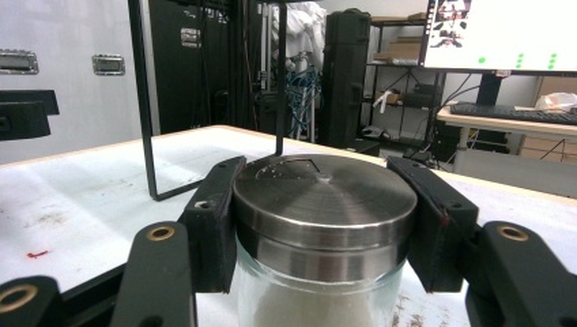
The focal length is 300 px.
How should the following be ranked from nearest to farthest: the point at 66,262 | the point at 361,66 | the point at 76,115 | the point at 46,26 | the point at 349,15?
1. the point at 66,262
2. the point at 46,26
3. the point at 76,115
4. the point at 349,15
5. the point at 361,66

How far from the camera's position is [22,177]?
325 millimetres

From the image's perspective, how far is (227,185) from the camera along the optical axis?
0.272 feet

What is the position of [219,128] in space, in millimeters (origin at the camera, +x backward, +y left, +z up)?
(-593, 138, 67)

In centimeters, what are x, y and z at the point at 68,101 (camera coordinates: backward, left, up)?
(-147.8, 110.7, 30.7)

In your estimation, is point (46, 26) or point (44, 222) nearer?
point (44, 222)

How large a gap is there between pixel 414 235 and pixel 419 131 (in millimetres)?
3140

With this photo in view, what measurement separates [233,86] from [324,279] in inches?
53.38

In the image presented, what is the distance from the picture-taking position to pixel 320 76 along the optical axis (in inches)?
103.77

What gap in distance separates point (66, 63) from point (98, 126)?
337mm

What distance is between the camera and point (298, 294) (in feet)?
0.236

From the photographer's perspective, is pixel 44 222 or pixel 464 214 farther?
pixel 44 222

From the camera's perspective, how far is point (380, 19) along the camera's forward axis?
2.708 metres

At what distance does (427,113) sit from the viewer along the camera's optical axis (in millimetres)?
2849

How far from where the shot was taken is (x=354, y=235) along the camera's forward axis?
2.60 inches

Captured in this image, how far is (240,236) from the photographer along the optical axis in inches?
3.15

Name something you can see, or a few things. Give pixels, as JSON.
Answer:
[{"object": "brushed steel lid", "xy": [325, 195]}, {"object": "glass jar", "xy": [320, 300]}]

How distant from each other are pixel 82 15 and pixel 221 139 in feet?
4.843
